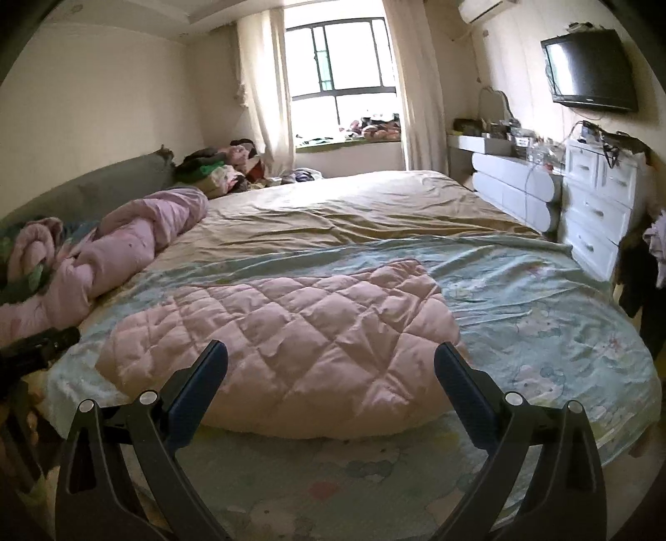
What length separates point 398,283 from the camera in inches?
15.86

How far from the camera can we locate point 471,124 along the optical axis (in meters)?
2.18

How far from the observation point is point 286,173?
262.0 centimetres

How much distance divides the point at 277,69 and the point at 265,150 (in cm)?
97.3

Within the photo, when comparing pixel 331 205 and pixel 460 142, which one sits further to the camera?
pixel 460 142

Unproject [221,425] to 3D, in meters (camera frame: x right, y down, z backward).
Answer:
(-0.141, 0.195, -0.261)

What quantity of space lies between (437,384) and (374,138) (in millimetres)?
2905

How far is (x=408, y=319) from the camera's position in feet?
1.03

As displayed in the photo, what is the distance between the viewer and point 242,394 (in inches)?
10.07

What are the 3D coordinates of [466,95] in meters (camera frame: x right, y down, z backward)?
(1.563, -2.063, -2.125)

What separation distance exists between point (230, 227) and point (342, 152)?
6.700 feet

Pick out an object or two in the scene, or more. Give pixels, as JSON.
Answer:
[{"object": "dark television", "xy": [591, 71]}, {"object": "grey headboard", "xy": [104, 183]}, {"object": "tan sheet", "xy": [354, 208]}, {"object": "window", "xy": [341, 63]}]

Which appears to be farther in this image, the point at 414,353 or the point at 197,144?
the point at 197,144

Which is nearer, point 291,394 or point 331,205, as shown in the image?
point 291,394

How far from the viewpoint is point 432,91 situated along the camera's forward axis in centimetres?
212.7

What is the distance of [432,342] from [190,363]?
298 millimetres

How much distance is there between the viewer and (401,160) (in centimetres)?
266.0

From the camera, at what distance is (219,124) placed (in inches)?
98.73
